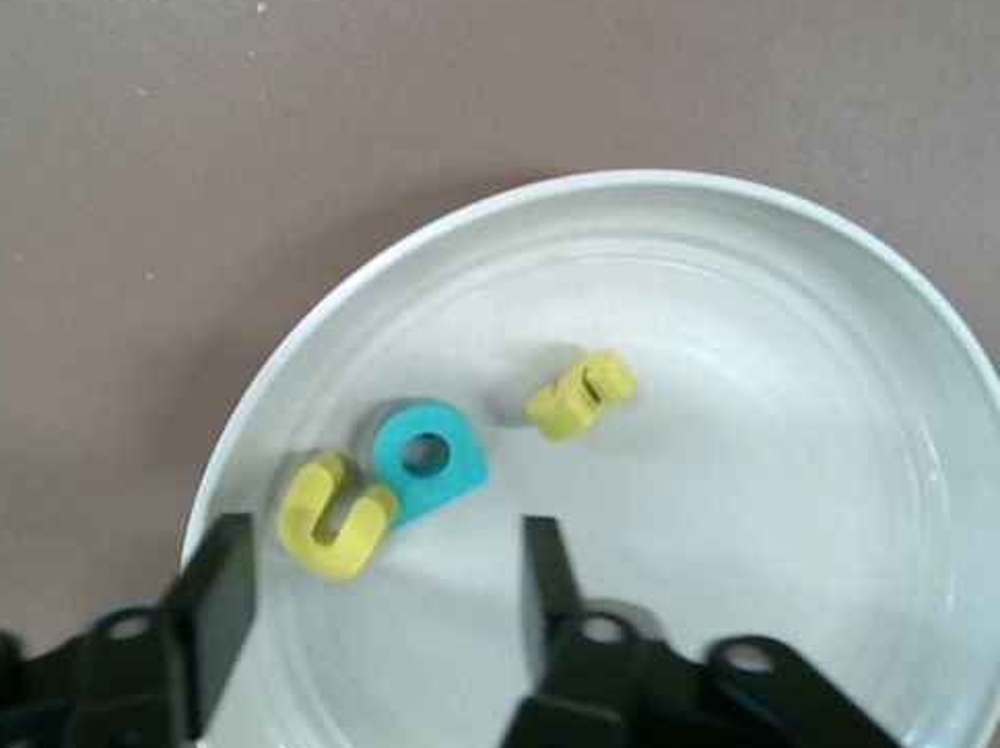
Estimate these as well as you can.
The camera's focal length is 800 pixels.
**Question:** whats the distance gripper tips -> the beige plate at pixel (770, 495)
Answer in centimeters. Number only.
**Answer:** 10.4

